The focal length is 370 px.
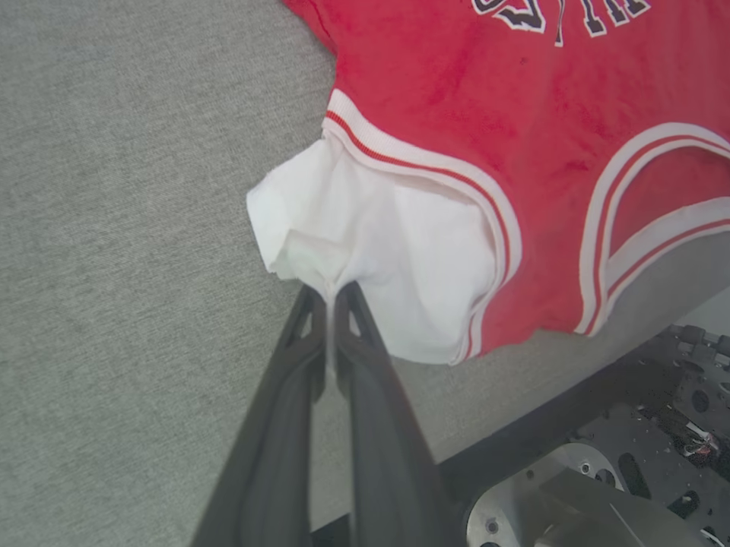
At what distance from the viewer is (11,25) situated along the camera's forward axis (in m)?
0.154

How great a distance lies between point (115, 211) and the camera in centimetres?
15.1

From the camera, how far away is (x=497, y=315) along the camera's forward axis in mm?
180

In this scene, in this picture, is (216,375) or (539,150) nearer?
(216,375)

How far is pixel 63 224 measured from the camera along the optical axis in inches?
5.75

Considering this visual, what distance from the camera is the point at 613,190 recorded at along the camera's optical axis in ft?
0.656

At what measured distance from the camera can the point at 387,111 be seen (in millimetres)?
170

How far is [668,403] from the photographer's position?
1.348 feet

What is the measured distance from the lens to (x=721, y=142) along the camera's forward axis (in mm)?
214

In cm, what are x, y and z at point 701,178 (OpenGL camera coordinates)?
(19.7, 5.5, -21.9)

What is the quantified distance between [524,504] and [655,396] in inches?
7.59

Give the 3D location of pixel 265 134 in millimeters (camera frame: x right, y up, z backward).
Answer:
(-45, 64, -167)

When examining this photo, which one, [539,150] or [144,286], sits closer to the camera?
[144,286]

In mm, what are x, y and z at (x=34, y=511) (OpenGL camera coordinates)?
(-130, -95, -136)

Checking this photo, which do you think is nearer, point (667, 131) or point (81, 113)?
point (81, 113)

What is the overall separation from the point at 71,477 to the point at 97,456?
0.041 feet

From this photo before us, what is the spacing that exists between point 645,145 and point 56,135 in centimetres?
29.4

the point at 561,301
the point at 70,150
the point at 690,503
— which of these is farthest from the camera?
the point at 690,503

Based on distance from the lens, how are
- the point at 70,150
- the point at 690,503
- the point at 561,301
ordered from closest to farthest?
the point at 70,150
the point at 561,301
the point at 690,503

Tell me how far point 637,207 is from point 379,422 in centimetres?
21.3

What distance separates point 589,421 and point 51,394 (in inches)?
18.80

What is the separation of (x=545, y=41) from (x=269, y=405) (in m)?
0.214

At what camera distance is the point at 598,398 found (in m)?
0.430
